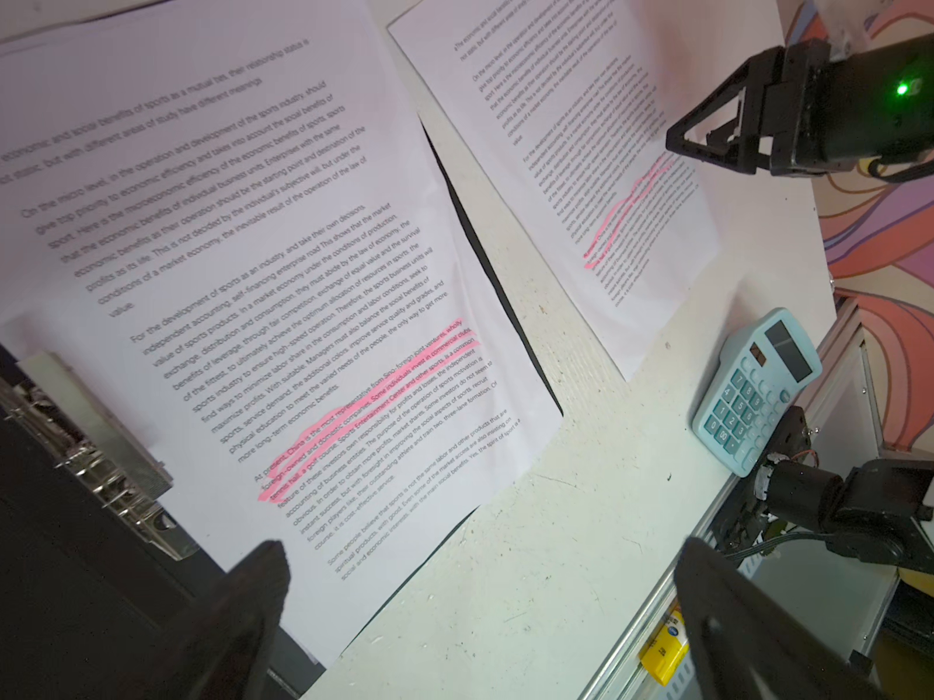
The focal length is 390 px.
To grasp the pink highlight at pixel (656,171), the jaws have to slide right.
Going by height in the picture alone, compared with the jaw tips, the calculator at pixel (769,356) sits higher.
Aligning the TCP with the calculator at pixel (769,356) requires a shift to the right.
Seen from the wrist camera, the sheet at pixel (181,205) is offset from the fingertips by 135 mm to the left.
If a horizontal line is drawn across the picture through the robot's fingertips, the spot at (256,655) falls below it.
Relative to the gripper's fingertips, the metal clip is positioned 158 mm to the left, 3 mm up and 66 mm forward.
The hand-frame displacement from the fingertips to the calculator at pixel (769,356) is 309 mm to the right, 103 mm down and 290 mm forward.
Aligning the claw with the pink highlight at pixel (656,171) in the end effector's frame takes 163 mm to the right and 61 mm up.
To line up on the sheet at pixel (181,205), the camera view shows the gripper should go up.
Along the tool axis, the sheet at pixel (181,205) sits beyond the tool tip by 132 mm.
